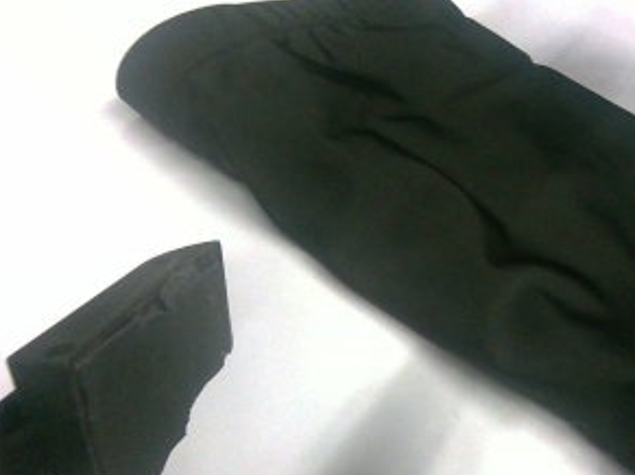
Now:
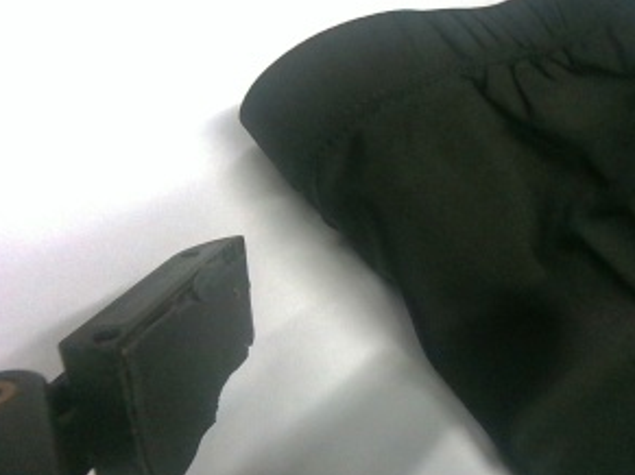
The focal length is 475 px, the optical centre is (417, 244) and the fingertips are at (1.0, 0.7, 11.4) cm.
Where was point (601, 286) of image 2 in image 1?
[390, 157]
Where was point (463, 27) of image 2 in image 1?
[269, 10]
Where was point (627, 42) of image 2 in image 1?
[414, 9]
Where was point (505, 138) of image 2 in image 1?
[304, 73]
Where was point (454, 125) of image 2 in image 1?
[264, 68]
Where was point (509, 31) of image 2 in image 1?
[308, 10]
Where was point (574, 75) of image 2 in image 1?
[368, 32]
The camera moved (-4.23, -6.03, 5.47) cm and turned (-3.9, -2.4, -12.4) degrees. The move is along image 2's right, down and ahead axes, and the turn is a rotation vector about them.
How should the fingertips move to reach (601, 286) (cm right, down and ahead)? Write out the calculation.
Match in image 1: (390, 157)
Lens distortion: small
Corrected for the turn = (390, 157) rotated by (3.9, 2.4, 12.4) degrees = (433, 122)
Shift in x = 433 - 601 = -168 px
Pixels from centre = 433 - 417 = 16 px
Depth = (focal length * move right - pixels from centre * move ahead) / shift = (475 * (-4.23) - 16 * 5.47) / (-168) = (-2009.25 - 87.52) / (-168) = -2096.77 / (-168) = 12.5 cm
Right of the camera = (x - centre x) * depth / focal length = (601 - 417) * 12.5 / 475 = 4.8 cm
Down from the camera = (y - centre y) * depth / focal length = (286 - 244) * 12.5 / 475 = 1.1 cm
Offset = (right, down, depth) - fingertips = (4.8, 1.1, 12.5) - (1.0, 0.7, 11.4) = (3.8, 0.4, 1.1) cm
Would closing now pinch that exact spot? maybe
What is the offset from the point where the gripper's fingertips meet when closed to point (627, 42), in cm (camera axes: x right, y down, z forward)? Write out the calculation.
Match in image 1: (414, 9)
Lens distortion: small
Corrected for the turn = (414, 9) rotated by (3.9, 2.4, 12.4) degrees = (490, -26)
Shift in x = 490 - 627 = -137 px
Pixels from centre = 490 - 417 = 73 px
Depth = (focal length * move right - pixels from centre * move ahead) / shift = (475 * (-4.23) - 73 * 5.47) / (-137) = (-2009.25 - 399.31) / (-137) = -2408.56 / (-137) = 17.6 cm
Right of the camera ~ 7.9 cm
Down from the camera ~ -7.6 cm
Offset = (right, down, depth) - fingertips = (7.9, -7.6, 17.6) - (1.0, 0.7, 11.4) = (6.9, -8.3, 6.2) cm
Would closing now pinch that exact spot? no
